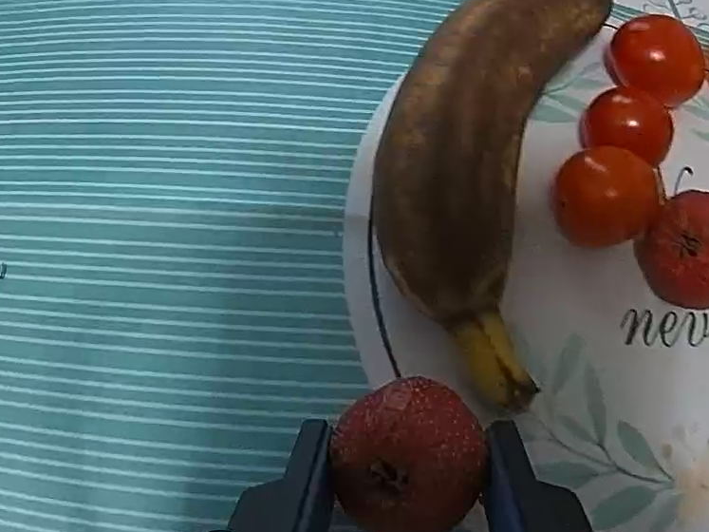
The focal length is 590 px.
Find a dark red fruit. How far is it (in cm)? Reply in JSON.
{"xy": [404, 447], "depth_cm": 10.1}
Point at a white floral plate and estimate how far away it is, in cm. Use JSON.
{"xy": [647, 418], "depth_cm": 14.6}
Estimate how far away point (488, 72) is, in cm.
13.6
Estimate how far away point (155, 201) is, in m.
0.144
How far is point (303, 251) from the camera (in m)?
0.146
